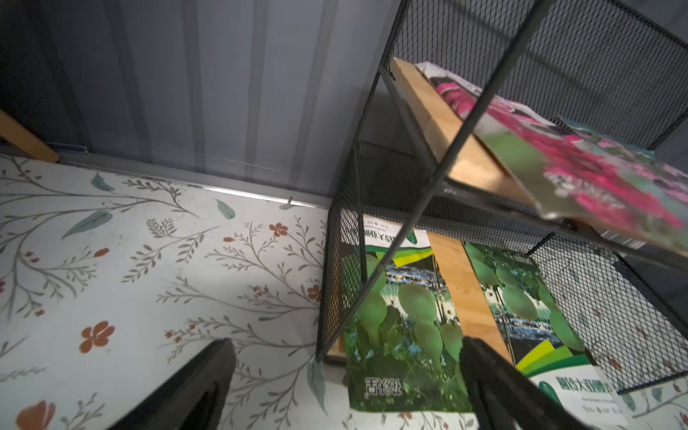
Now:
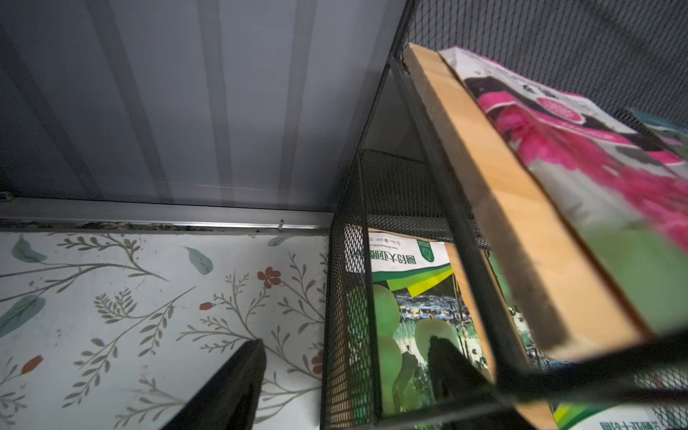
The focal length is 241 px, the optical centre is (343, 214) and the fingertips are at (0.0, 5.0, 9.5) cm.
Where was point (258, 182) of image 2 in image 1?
[276, 163]
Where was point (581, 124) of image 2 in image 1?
[510, 111]
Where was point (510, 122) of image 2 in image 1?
[453, 96]
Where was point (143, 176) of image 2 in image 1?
[188, 148]
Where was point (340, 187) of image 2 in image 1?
[340, 176]
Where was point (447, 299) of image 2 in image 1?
[427, 272]
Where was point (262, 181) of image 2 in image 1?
[279, 163]
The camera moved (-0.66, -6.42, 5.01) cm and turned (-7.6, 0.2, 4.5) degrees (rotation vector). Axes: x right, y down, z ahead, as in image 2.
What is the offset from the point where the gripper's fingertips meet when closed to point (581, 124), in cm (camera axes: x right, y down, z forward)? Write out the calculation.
Match in image 1: (510, 111)
Lens distortion: small
Corrected for the turn = (510, 111) rotated by (7.6, -0.2, -4.5) degrees = (510, 57)
Parallax in x = 510 - 581 = -71 px
Pixels from centre = 510 - 343 = 167 px
Depth = (focal length × move right - pixels from centre × move ahead) / parallax = (241 × (-0.66) - 167 × 5.01) / (-71) = (-159.06 - 836.67) / (-71) = -995.73 / (-71) = 14.0 cm
Right of the camera ≈ 13.8 cm
Down from the camera ≈ -4.9 cm
From the fingertips = (right, down, depth) - fingertips = (13.8, -4.9, 14.0) - (0.0, 5.0, 9.5) = (13.8, -9.9, 4.5) cm
Would closing now pinch that exact spot? no
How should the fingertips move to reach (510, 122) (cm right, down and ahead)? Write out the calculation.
Match in image 1: (453, 96)
Lens distortion: small, but non-square pixels can throw off triangulation
Depth ≈ 10.6 cm
Right of the camera ≈ 7.4 cm
Down from the camera ≈ -3.8 cm
From the fingertips = (right, down, depth) - fingertips = (7.4, -3.8, 10.6) - (0.0, 5.0, 9.5) = (7.4, -8.8, 1.1) cm
Would closing now pinch that exact spot? no
